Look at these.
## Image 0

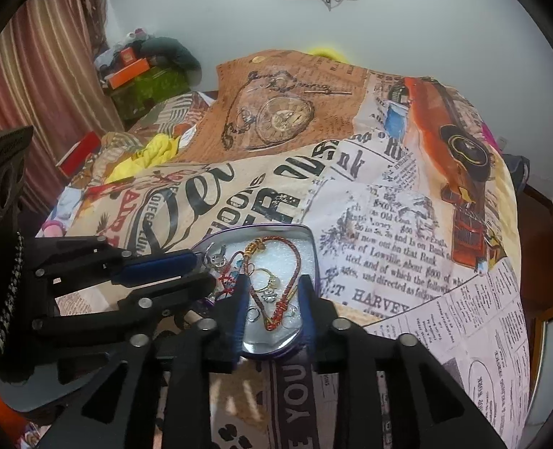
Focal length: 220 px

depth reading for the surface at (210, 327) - 76 mm
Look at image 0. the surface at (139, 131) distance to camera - 827 mm
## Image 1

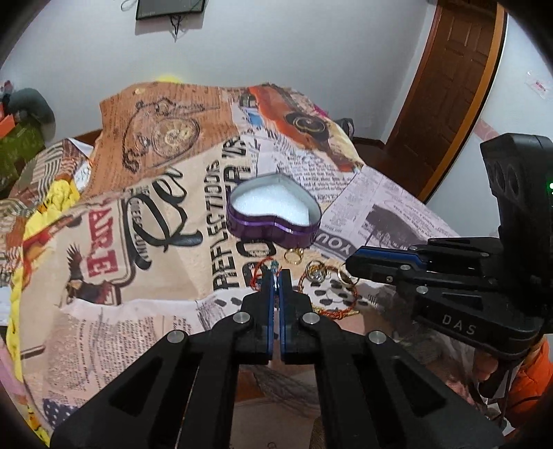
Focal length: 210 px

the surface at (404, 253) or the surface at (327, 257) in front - The surface at (404, 253)
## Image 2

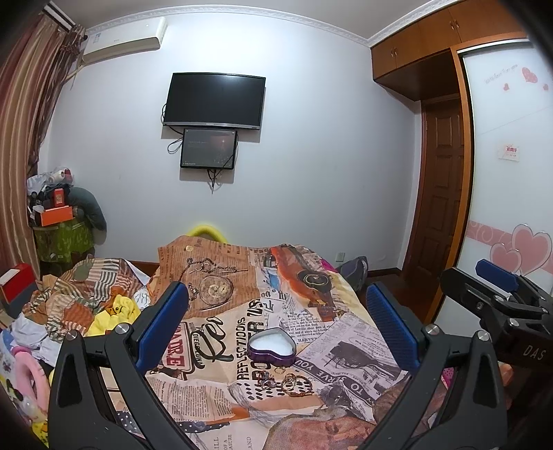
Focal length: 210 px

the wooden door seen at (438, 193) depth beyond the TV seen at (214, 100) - 315 mm
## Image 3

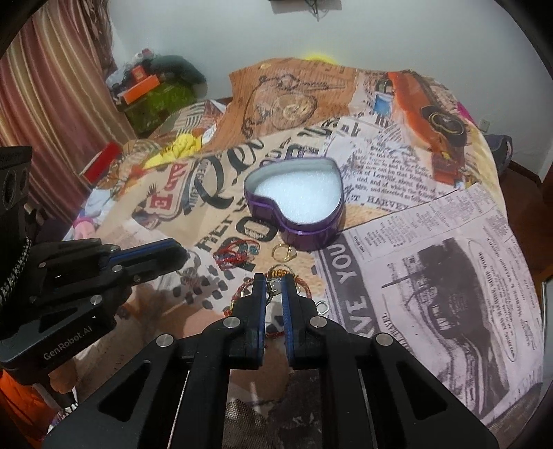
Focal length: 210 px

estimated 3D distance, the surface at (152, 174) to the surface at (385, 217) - 370 mm
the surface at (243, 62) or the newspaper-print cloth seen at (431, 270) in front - The newspaper-print cloth seen at (431, 270)
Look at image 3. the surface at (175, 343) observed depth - 65 mm
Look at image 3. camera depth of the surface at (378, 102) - 427 mm
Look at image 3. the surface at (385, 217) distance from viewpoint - 190 mm
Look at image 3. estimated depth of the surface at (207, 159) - 312 mm
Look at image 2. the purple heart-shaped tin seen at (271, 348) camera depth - 384 mm
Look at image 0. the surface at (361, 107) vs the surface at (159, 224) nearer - The surface at (159, 224)
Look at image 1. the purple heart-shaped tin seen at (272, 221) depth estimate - 210 mm
